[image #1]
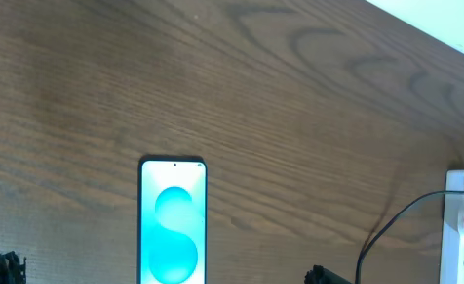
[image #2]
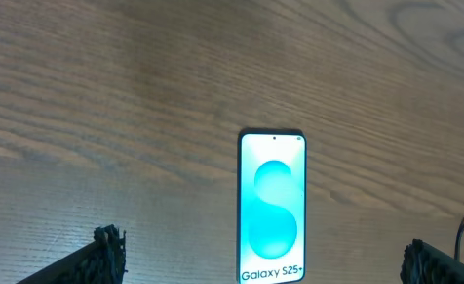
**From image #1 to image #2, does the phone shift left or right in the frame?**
Right.

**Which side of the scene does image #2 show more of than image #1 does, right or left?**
Left.

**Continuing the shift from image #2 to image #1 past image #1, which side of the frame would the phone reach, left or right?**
Left.

